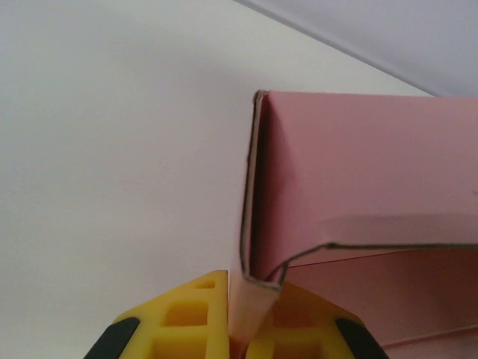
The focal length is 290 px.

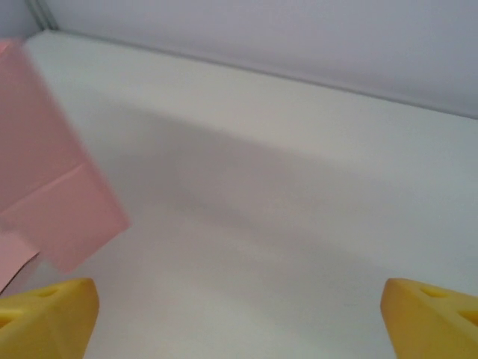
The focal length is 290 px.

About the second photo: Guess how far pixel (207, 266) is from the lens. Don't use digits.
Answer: Thirteen inches
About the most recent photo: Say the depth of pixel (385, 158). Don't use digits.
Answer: Sixteen inches
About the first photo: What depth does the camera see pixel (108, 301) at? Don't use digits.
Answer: Eight inches
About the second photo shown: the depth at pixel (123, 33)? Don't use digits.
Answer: Twenty-eight inches
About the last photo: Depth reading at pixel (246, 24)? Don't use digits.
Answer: Twenty-two inches
